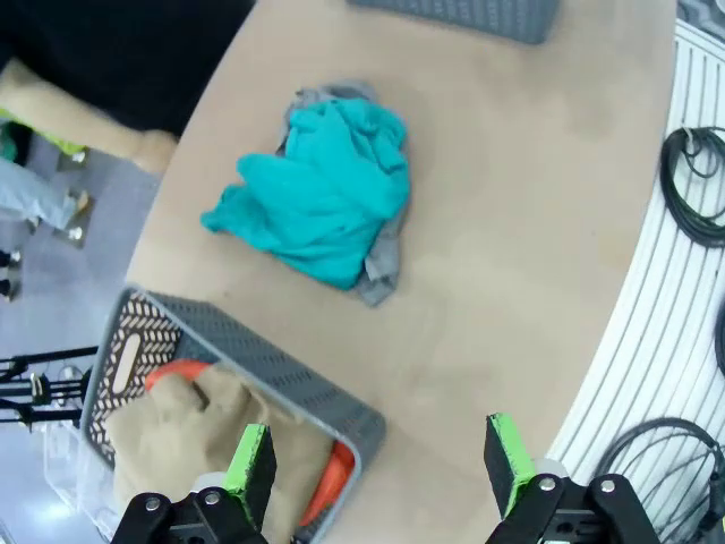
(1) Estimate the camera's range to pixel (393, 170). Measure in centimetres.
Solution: I'd say 37.1 centimetres.
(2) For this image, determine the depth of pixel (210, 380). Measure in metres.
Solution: That's 0.363 metres.
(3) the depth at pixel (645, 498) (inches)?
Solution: 17.9 inches.
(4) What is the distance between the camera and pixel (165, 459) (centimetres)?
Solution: Estimated at 29.5 centimetres.
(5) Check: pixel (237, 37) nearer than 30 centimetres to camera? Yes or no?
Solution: No.
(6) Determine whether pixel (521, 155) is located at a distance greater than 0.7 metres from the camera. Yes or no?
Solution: No.
